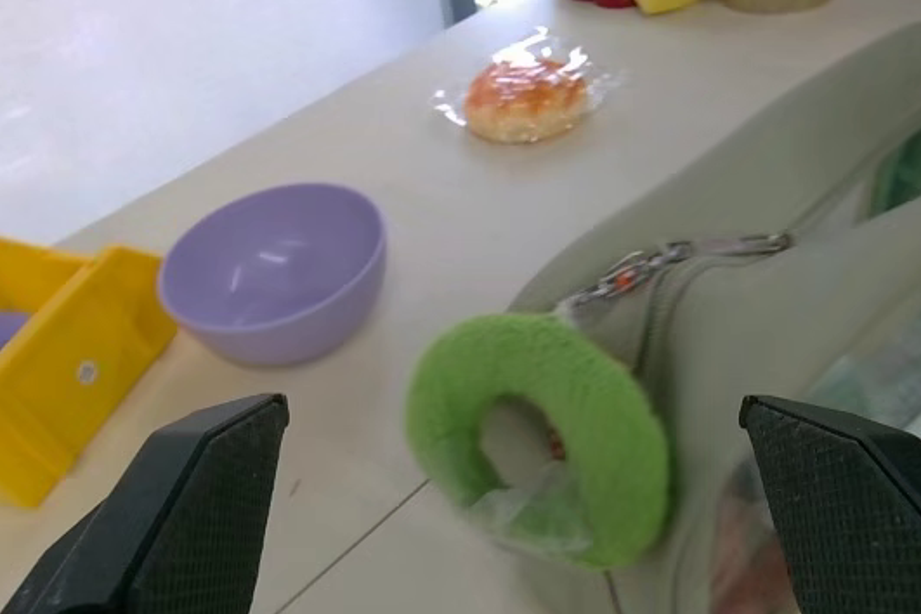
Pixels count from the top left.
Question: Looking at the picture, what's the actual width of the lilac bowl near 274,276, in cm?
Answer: 12.8

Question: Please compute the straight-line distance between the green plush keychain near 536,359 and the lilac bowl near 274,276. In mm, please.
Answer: 304

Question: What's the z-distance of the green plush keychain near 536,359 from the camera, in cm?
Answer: 16.4

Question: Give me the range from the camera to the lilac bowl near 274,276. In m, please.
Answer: 0.431

